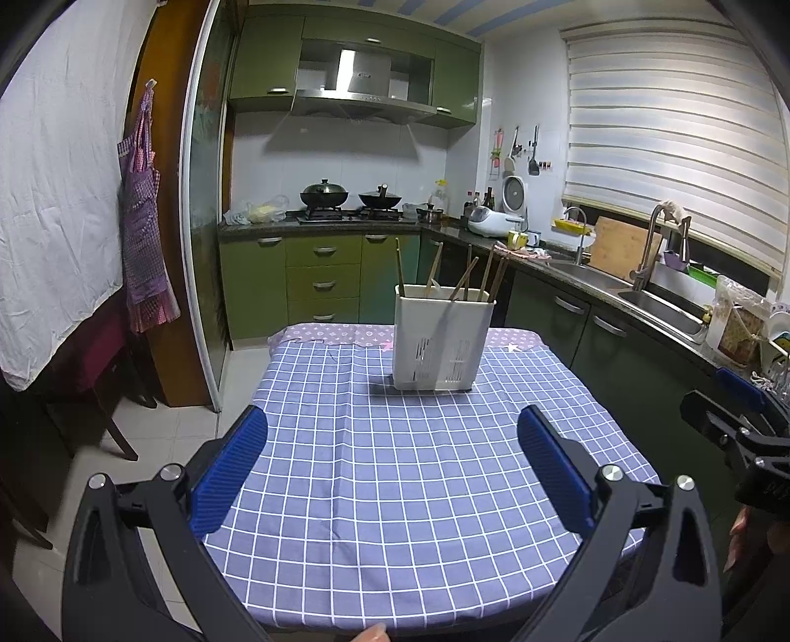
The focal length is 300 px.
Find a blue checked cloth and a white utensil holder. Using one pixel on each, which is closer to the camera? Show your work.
Blue checked cloth: at (379, 504), depth ≈ 28.9 cm
White utensil holder: at (440, 335), depth ≈ 44.1 cm
Compare the depths: 28.9 < 44.1
Answer: blue checked cloth
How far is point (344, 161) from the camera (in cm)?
206.4
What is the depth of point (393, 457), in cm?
35.6
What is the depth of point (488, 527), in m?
0.262
